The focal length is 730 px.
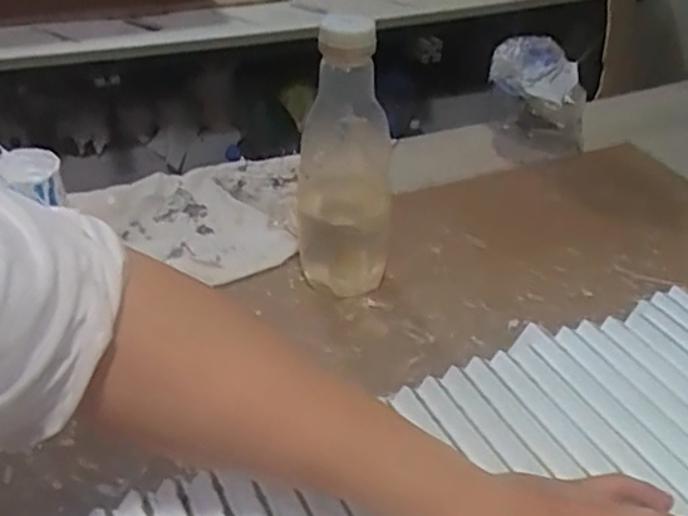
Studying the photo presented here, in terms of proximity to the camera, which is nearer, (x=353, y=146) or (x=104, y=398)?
(x=104, y=398)

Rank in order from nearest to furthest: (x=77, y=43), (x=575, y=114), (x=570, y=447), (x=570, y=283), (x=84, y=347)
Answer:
(x=84, y=347) → (x=570, y=447) → (x=570, y=283) → (x=575, y=114) → (x=77, y=43)

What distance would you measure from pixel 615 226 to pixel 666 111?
0.317m

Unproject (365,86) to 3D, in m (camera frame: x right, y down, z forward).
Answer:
(0.017, -0.131, 0.554)

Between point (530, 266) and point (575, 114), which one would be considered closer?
point (530, 266)

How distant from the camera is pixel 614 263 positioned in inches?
26.65

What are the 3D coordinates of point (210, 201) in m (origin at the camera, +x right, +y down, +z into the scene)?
(-0.141, -0.060, 0.777)

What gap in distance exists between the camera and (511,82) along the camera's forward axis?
81.1 centimetres

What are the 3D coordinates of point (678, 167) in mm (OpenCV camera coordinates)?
(388, -105, 837)

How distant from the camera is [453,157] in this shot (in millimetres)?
917

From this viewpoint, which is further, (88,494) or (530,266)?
(530,266)

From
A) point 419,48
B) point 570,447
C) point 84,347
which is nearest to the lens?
point 84,347

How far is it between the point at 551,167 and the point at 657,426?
409mm

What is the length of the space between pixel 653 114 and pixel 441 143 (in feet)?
0.945

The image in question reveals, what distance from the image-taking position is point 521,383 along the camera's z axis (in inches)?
19.40

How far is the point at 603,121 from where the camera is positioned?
36.35 inches

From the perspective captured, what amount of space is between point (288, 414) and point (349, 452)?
0.035 meters

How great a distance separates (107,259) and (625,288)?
48.6 cm

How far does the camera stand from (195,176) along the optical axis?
81.6cm

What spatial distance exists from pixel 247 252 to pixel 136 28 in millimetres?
892

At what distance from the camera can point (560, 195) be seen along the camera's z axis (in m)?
0.757

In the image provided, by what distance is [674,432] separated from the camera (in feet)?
1.517

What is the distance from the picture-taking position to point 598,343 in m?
0.525
